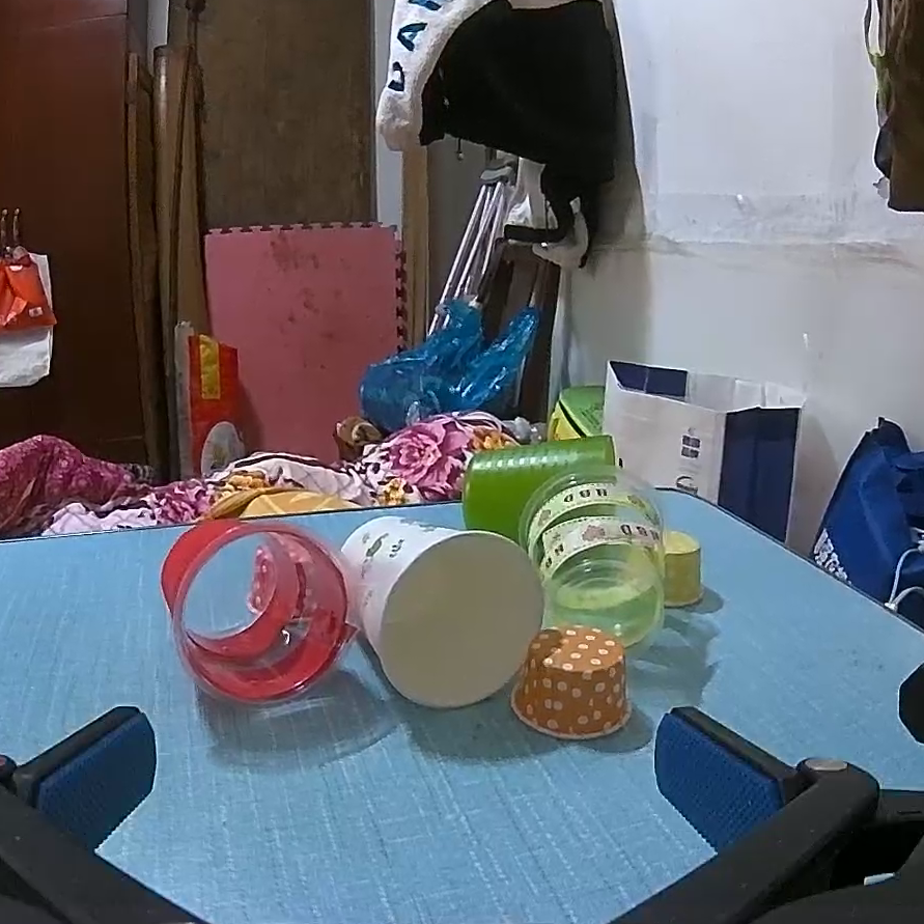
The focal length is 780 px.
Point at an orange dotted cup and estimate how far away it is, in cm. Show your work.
Location: (572, 681)
Edge pixels: (516, 683), (625, 683)
Span in the image = 625 - 516 = 109 px
Physical span: about 4.3 cm
Depth = focal length * physical span / span in the image = 780 * 4.3 / 109 = 30.8 cm
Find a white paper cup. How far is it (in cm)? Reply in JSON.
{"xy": [451, 611], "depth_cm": 29.5}
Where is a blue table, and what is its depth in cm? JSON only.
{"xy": [9, 633], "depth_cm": 35.6}
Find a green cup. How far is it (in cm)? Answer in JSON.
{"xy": [534, 470], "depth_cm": 42.2}
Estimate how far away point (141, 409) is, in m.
2.26
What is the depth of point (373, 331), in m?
2.70
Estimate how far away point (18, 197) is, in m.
1.94
